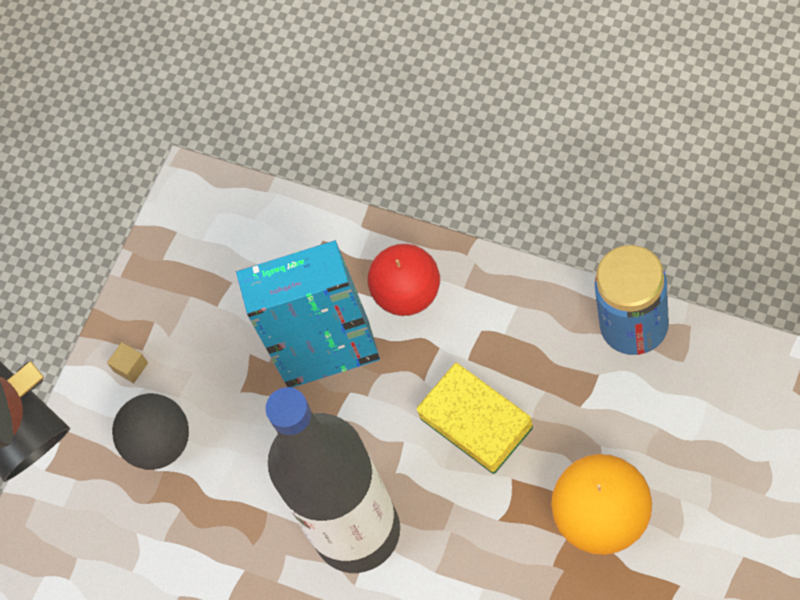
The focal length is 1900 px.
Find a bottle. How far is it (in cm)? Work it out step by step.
Position in the image: (330, 485)
Endpoints: (283, 500), (369, 457)
Apparent size = sqrt((369 - 283)^2 + (500 - 457)^2) = 96 px
Physical size: about 7.3 cm
Depth = focal length * physical size / apparent size = 1900 * 7.3 / 96 = 144.5 cm
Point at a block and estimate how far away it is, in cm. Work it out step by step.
Position in the image: (127, 362)
Endpoints: (114, 353), (141, 372)
Apparent size = sqrt((141 - 114)^2 + (372 - 353)^2) = 33 px
Physical size: about 2.9 cm
Depth = focal length * physical size / apparent size = 1900 * 2.9 / 33 = 167.0 cm
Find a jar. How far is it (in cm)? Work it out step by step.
Position in the image: (632, 300)
Endpoints: (596, 302), (667, 297)
Apparent size = sqrt((667 - 596)^2 + (302 - 297)^2) = 71 px
Physical size: about 5.8 cm
Depth = focal length * physical size / apparent size = 1900 * 5.8 / 71 = 155.2 cm
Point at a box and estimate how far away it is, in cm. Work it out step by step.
Position in the image: (308, 314)
Endpoints: (256, 331), (359, 299)
Apparent size = sqrt((359 - 256)^2 + (331 - 299)^2) = 108 px
Physical size: about 8.9 cm
Depth = focal length * physical size / apparent size = 1900 * 8.9 / 108 = 156.6 cm
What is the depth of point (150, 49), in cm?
271.4
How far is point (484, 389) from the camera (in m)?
1.63
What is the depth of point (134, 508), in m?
1.66
